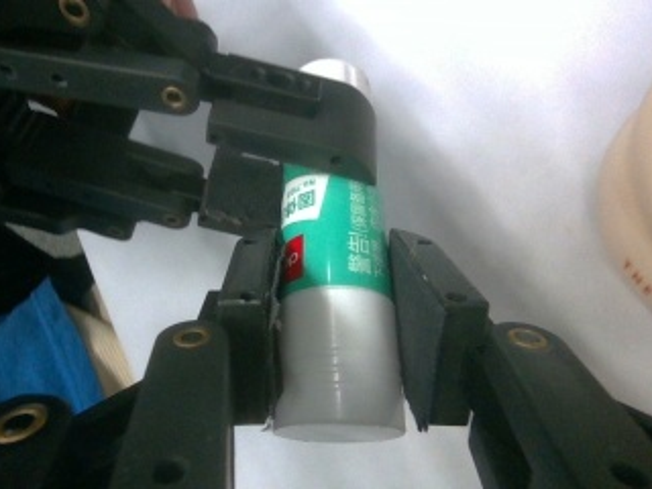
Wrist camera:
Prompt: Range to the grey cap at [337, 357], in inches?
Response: Estimated at 2.8 in.

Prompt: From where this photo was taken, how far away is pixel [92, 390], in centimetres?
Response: 25.1 cm or so.

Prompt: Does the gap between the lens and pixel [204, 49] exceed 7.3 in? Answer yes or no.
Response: No

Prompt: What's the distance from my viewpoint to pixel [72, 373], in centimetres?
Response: 25.5 cm or so.

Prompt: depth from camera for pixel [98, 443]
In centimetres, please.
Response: Pixel [98, 443] sits about 5.8 cm away.

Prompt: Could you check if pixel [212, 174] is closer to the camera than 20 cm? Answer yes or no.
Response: Yes

